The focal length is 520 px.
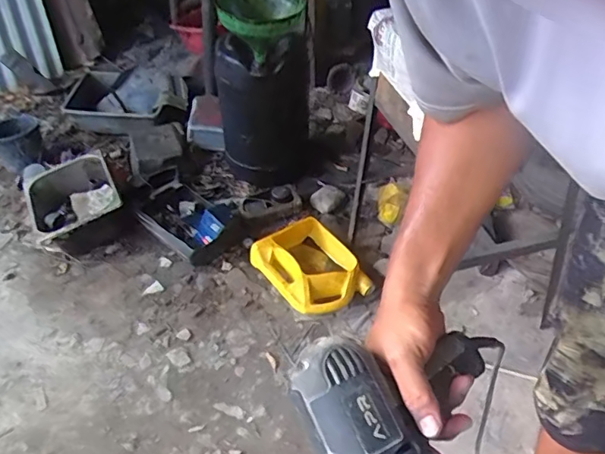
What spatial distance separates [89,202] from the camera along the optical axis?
5.390ft

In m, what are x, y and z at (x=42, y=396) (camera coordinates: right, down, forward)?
(-0.620, 0.406, 1.275)

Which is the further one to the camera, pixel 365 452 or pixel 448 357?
pixel 448 357

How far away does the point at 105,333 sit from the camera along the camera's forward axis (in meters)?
1.415

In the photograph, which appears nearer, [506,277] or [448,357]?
[448,357]

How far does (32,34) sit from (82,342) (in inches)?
53.28

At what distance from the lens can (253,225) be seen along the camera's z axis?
1.629 meters

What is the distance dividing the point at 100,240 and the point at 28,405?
19.76 inches

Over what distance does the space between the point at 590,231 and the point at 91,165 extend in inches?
61.07

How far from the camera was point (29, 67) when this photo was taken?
2.149 m

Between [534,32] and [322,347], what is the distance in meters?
0.269

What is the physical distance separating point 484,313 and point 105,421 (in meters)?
0.987

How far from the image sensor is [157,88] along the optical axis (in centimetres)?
209.6

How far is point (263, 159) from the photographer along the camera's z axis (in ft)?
5.618

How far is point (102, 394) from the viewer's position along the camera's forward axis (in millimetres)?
1281

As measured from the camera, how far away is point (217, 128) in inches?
74.63

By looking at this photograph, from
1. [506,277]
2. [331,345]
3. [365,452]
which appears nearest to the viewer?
[365,452]

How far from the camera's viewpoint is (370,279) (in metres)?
1.415

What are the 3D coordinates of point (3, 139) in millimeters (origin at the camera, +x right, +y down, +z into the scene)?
(-1162, -341, 2079)

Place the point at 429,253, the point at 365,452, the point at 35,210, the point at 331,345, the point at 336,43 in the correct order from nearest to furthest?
the point at 365,452, the point at 331,345, the point at 429,253, the point at 35,210, the point at 336,43

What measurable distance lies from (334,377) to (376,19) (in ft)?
2.755

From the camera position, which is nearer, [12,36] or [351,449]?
[351,449]

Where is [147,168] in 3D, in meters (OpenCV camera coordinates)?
(-0.522, -0.199, 1.786)
